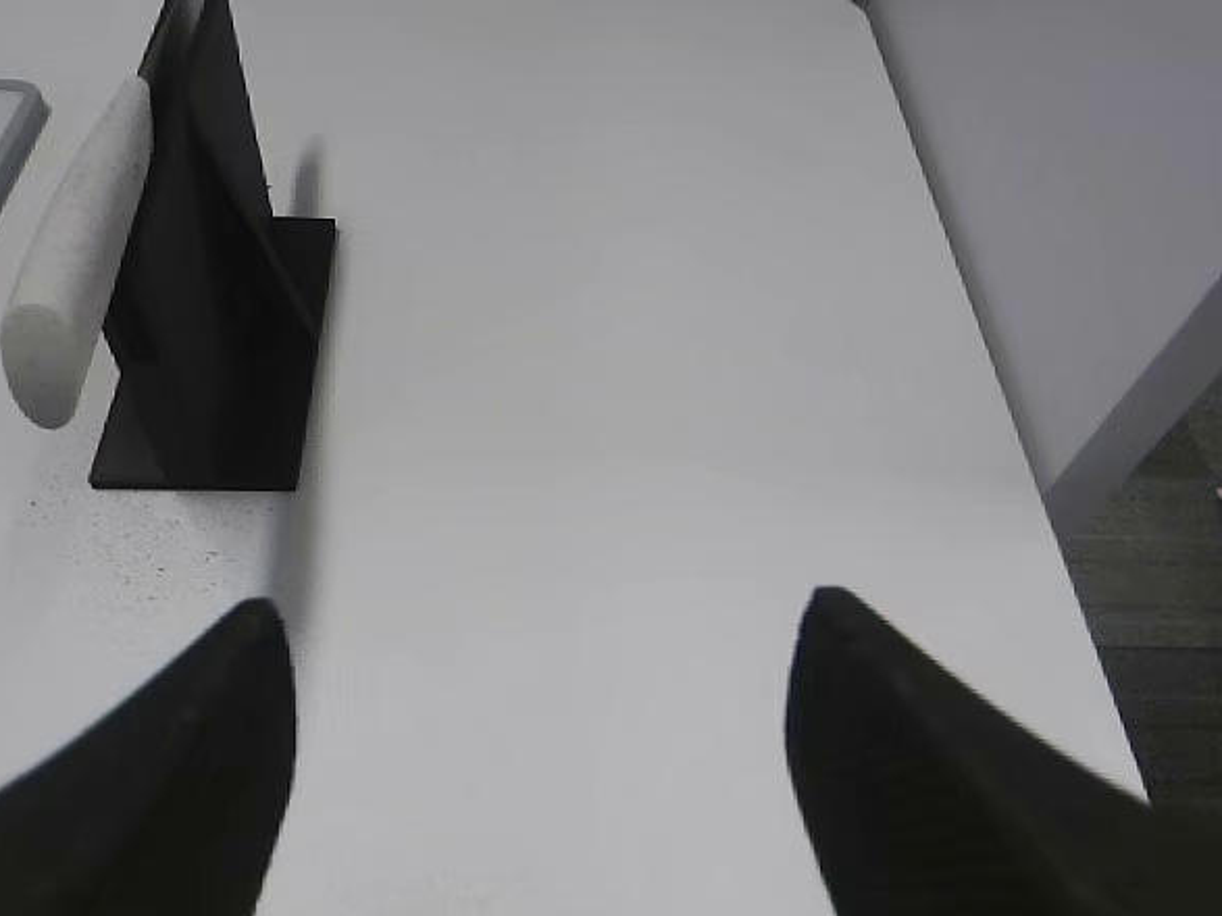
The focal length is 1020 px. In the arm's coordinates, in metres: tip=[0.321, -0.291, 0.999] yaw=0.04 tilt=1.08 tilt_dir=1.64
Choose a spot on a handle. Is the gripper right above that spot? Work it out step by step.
Handle: pixel (67, 275)
Spot straight below the gripper: below the picture
Error right in the picture ≈ -0.122 m
Error up in the picture ≈ 0.145 m
Picture right, in the arm's axes = (cos(yaw), sin(yaw)) = (cos(0.04), sin(0.04)) = (0.999, 0.040)
Picture up, in the arm's axes = (-sin(yaw), cos(yaw)) = (-0.040, 0.999)
Move = error right × picture right + error up × picture up = -0.122 × (0.999, 0.040) + 0.145 × (-0.040, 0.999) = (-0.128, 0.140) m
New position = tip + move = (0.321, -0.291) + (-0.128, 0.140) = (0.193, -0.151) m
Distance to move = √((-0.128)² + 0.140²) = 0.190 m
Lined up (within 0.02 m)? 0.190 ≥ 0.02, so no
